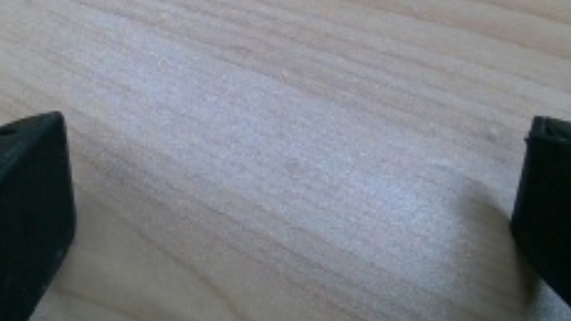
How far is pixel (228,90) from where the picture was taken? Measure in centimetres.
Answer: roughly 11.3cm
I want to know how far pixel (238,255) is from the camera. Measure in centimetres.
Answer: roughly 10.0cm
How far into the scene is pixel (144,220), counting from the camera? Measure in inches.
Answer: roughly 4.0in
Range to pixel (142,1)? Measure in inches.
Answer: roughly 4.8in
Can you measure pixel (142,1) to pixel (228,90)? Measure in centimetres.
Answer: roughly 3.1cm
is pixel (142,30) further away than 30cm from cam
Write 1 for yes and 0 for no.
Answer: 0
